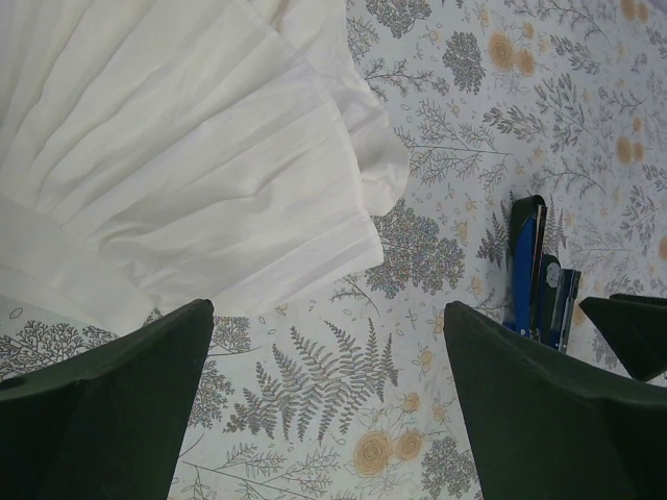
[request] Distance of the spot at pixel (625, 454) from the lens? I need it in centimeters. Digits only.
[reply] 5.8
[request] what depth is the spot at pixel (510, 279) at
I need it in centimeters. Digits only.
[reply] 44.0
[request] Find the depth of the spot at pixel (56, 89). I need it in centimeters. Digits only.
[reply] 21.2
[request] Report the depth difference of the spot at pixel (361, 468) with respect to the spot at pixel (240, 406). I need it in centimeters. Digits only.
[reply] 5.1
[request] In this picture, how far from the camera is the spot at pixel (490, 352)? I need it in centimeters. Digits only.
[reply] 10.5
